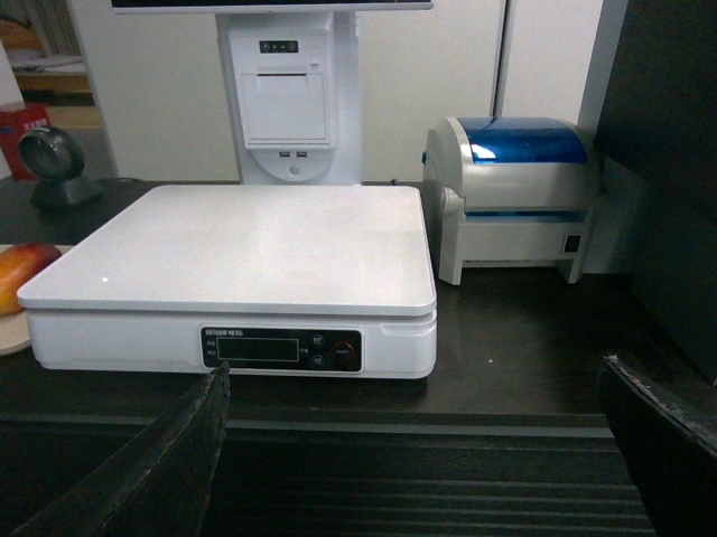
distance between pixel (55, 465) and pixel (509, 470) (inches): 16.1
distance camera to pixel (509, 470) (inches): 16.0
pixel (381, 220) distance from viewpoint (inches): 19.8
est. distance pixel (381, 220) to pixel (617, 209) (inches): 10.5
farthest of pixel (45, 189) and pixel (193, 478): pixel (45, 189)
